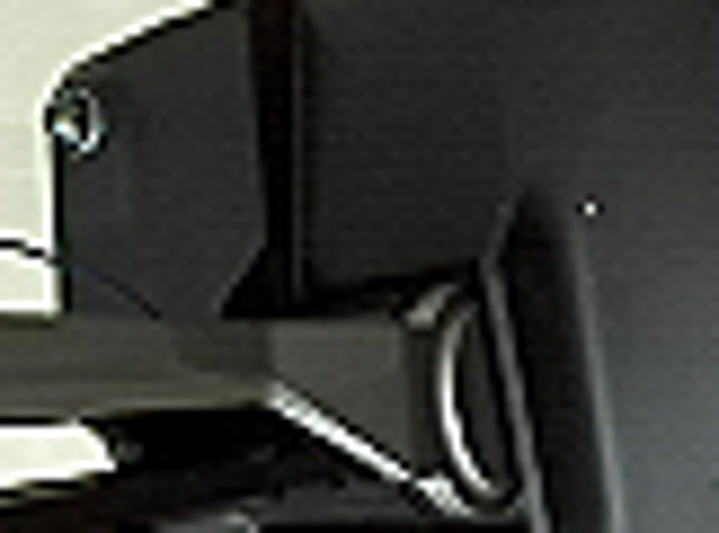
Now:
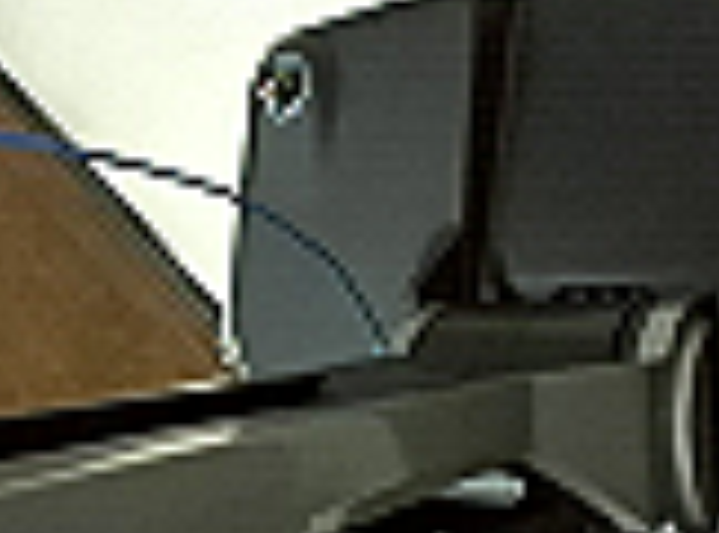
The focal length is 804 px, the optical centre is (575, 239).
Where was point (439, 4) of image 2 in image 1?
[214, 19]
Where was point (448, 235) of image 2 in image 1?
[252, 248]
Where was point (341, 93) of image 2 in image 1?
[134, 119]
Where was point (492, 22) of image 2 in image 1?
[271, 29]
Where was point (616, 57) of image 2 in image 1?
[391, 51]
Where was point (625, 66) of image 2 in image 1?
[400, 59]
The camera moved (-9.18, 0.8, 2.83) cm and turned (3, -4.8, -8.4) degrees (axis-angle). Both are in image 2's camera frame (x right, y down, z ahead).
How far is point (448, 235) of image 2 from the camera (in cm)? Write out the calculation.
In image 1: (252, 248)
Lens distortion: small
Without the rotation = (252, 248) rotated by (-3, 4.8, 8.4) degrees = (327, 248)
Shift in x = 327 - 448 = -121 px
Pixels from centre = 327 - 575 = -248 px
Depth = (focal length · move right - pixels from centre · move ahead) / shift = (804 · (-9.18) - (-248) · 2.83) / (-121) = (-7380.72 - (-701.84)) / (-121) = -6678.88 / (-121) = 55.2 cm
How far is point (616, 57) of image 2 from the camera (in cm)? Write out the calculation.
In image 1: (391, 51)
Lens distortion: small
Without the rotation = (391, 51) rotated by (-3, 4.8, 8.4) degrees = (488, 78)
Shift in x = 488 - 616 = -128 px
Pixels from centre = 488 - 575 = -87 px
Depth = (focal length · move right - pixels from centre · move ahead) / shift = (804 · (-9.18) - (-87) · 2.83) / (-128) = (-7380.72 - (-246.21)) / (-128) = -7134.51 / (-128) = 55.7 cm
